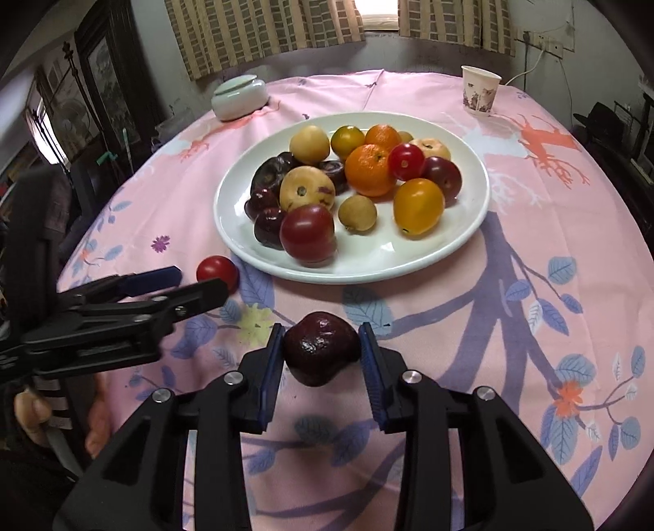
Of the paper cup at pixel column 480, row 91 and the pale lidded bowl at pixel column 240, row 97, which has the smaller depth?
the paper cup

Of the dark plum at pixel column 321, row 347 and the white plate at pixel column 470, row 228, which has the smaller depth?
the dark plum

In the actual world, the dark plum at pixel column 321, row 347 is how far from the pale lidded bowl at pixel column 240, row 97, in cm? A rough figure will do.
56 cm

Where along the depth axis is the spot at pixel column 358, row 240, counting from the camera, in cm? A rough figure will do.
19 cm

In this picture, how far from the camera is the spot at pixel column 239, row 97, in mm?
434 mm

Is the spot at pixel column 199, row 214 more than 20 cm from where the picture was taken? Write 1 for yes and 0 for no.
1

